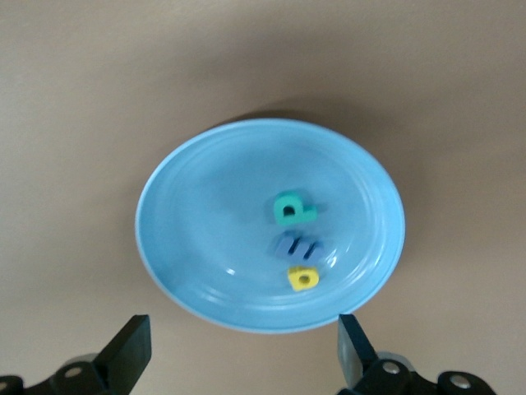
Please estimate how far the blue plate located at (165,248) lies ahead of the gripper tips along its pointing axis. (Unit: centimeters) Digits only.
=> 8.9
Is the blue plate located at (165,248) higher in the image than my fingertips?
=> yes
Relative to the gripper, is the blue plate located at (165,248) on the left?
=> yes
